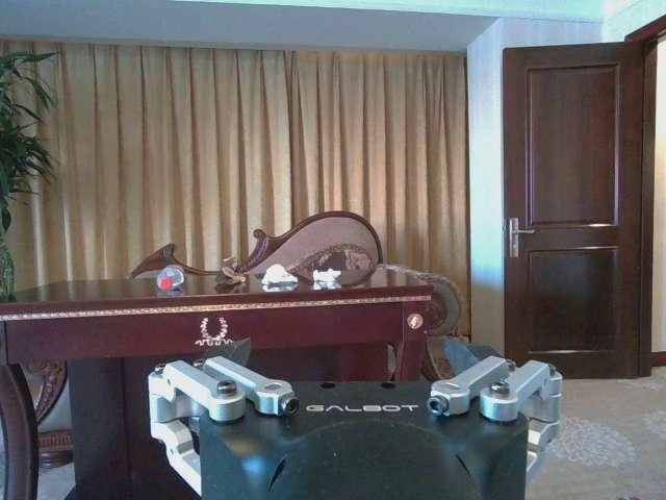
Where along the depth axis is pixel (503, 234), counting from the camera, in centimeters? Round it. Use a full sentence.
Pixel (503, 234) lies at roughly 254 centimeters from the camera.
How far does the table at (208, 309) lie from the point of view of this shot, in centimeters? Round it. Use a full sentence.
From where the picture was taken, the table at (208, 309) is about 105 centimeters away.
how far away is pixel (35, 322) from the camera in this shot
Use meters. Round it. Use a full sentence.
Pixel (35, 322) sits 1.01 meters from the camera.
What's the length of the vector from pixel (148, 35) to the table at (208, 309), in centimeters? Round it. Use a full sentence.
The estimated distance from the table at (208, 309) to pixel (148, 35) is 254 centimeters.
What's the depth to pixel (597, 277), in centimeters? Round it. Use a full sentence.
Seen from the camera, pixel (597, 277) lies at a depth of 245 centimeters.
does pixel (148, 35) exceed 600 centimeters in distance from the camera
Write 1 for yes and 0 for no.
0
